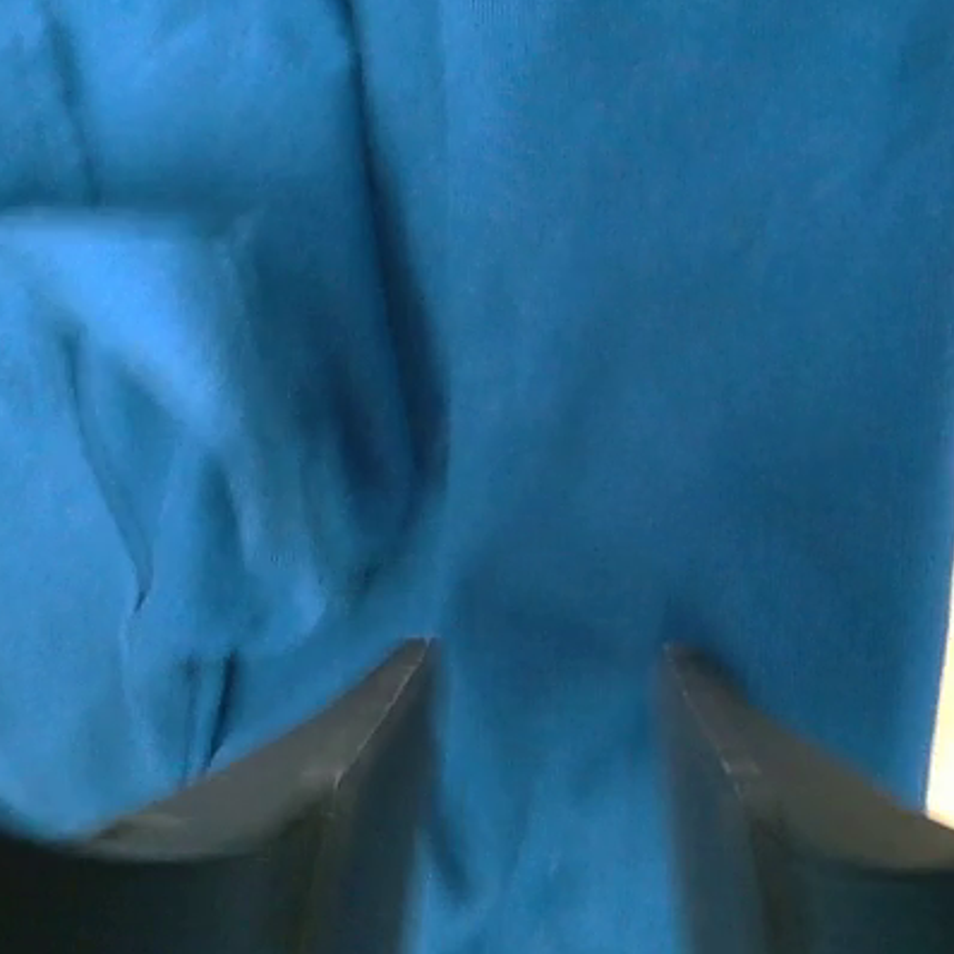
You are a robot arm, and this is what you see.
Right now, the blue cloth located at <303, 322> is 6 cm from the gripper tips.
